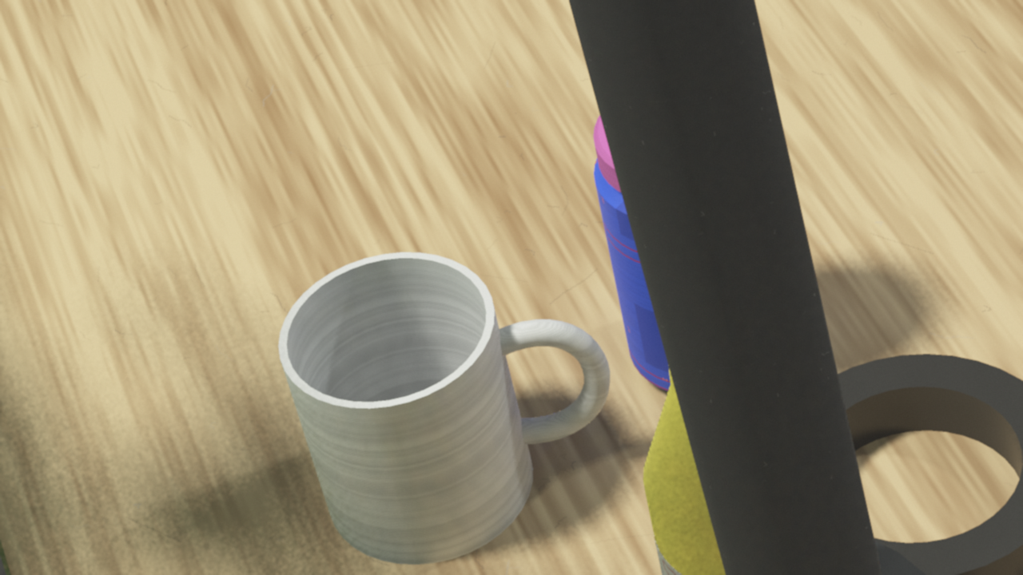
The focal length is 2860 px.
Along the optical axis, what's the offset from the spot at pixel x=715, y=330 to the mug at x=436, y=438, in meters? No need to be exact. Answer: around 0.35 meters
Depth of the spot at pixel x=355, y=521 from the viewer, in meters? No need to be exact. Answer: around 1.07 meters
camera to the spot at pixel x=639, y=495 distance pls
Answer in meters. No need to be exact. Answer: around 1.08 meters
What's the z-distance of the spot at pixel x=322, y=386 from the camera, in meters? No need to be exact. Answer: around 1.09 meters
Are the camera and the spot at pixel x=875, y=499 separated by more than 0.75 meters? Write 1 for yes and 0 for no. Answer: 1
The spot at pixel x=678, y=458: less than 1.2 meters from camera? Write 1 for yes and 0 for no. Answer: 1
